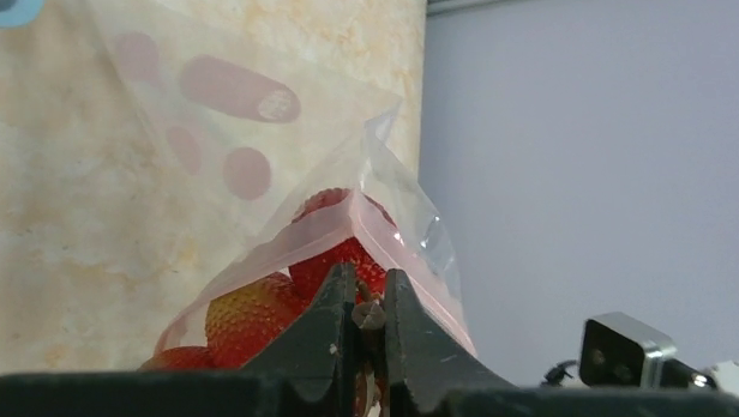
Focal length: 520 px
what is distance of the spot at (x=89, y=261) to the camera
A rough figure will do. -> Approximately 12 in
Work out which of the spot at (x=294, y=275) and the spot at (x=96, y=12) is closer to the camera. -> The spot at (x=294, y=275)
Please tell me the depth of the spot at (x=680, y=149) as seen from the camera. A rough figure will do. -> Approximately 26 in
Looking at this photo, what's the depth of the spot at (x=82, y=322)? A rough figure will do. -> Approximately 12 in
